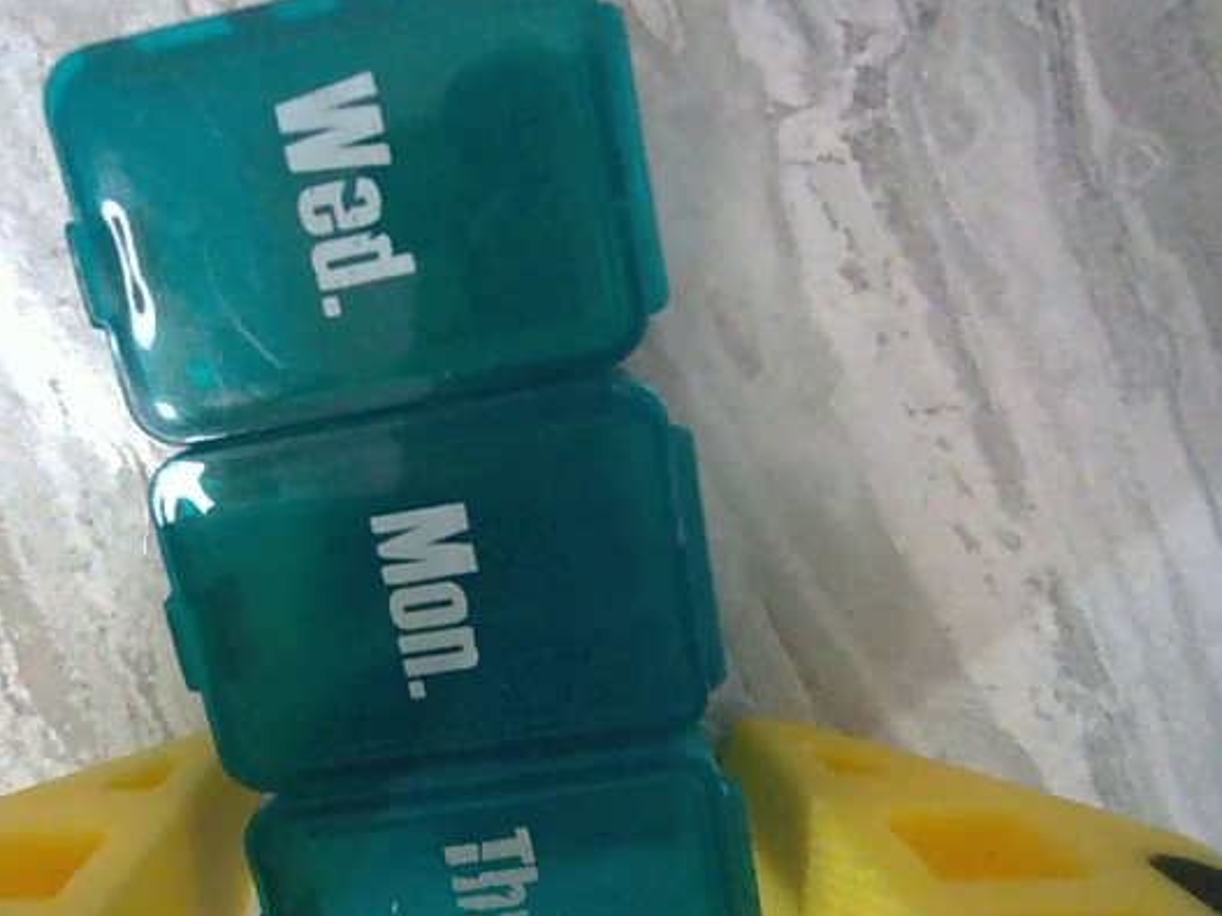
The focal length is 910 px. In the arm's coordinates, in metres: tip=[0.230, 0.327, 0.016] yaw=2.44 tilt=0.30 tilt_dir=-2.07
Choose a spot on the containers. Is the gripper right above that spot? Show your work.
Containers: pixel (413, 564)
Spot straight below the gripper: (495, 768)
Gap right in the image ≈ -0.006 m
Gap up in the image ≈ 0.027 m
Image right, in the arm's axes = (cos(yaw), sin(yaw)) = (cos(2.44), sin(2.44)) = (-0.764, 0.645)
Image up, in the arm's axes = (-sin(yaw), cos(yaw)) = (-0.645, -0.764)
Move = gap right * image right + gap up * image up = -0.006 * (-0.764, 0.645) + 0.027 * (-0.645, -0.764) = (-0.013, -0.024) m
Goal = tip + move = (0.230, 0.327) + (-0.013, -0.024) = (0.217, 0.303) m
Distance to move = sqrt((-0.013)^2 + (-0.024)^2) = 0.027 m
Lined up (within 0.02 m)? 0.027 >= 0.02, so no
